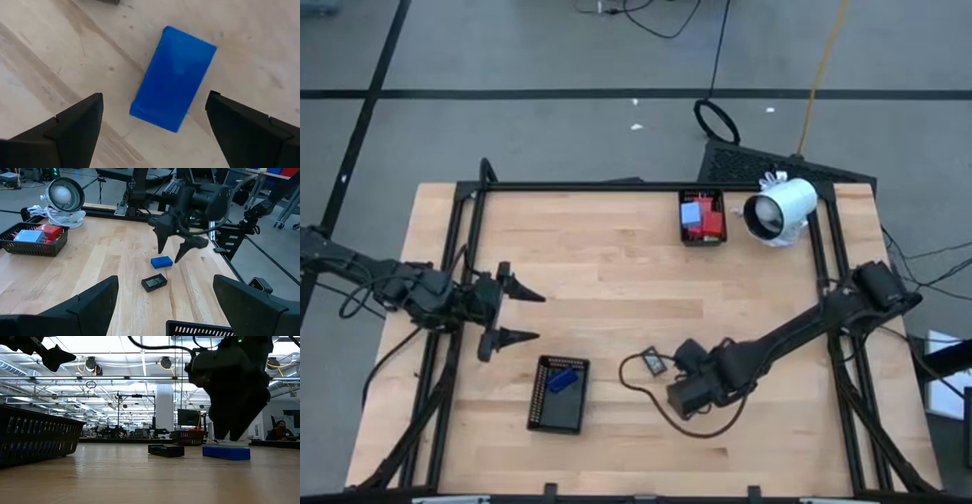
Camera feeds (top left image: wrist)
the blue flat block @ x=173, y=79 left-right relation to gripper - Right.
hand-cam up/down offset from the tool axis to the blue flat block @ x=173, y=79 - Up 0.4cm.
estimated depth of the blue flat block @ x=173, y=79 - 12.6cm.
